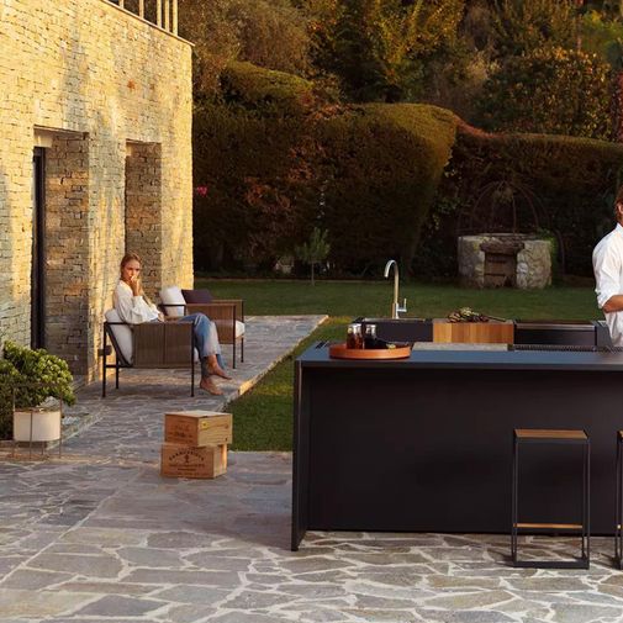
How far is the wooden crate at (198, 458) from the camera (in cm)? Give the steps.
Endpoints: (160, 459), (227, 461)
Physical span ≈ 39.7 cm
Span in pixels = sqrt((227 - 160)^2 + (461 - 459)^2) = 67 px
Focal length ≈ 1480 px
Distance = focal length * physical span / span in pixels = 1480 * 39.7 / 67 = 877.0 cm
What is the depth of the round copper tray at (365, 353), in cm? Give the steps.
Endpoints: (328, 351), (411, 352)
Physical span ≈ 39.4 cm
Span in pixels = sqrt((411 - 328)^2 + (352 - 351)^2) = 83 px
Distance = focal length * physical span / span in pixels = 1480 * 39.4 / 83 = 702.6 cm
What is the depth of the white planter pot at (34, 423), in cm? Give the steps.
Endpoints: (12, 425), (61, 425)
Physical span ≈ 30.9 cm
Span in pixels = 61 - 12 = 49 px
Distance = focal length * physical span / span in pixels = 1480 * 30.9 / 49 = 933.3 cm
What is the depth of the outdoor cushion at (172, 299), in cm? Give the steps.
Endpoints: (172, 285), (172, 317)
Physical span ≈ 30.0 cm
Span in pixels = 317 - 285 = 32 px
Distance = focal length * physical span / span in pixels = 1480 * 30.0 / 32 = 1387.5 cm
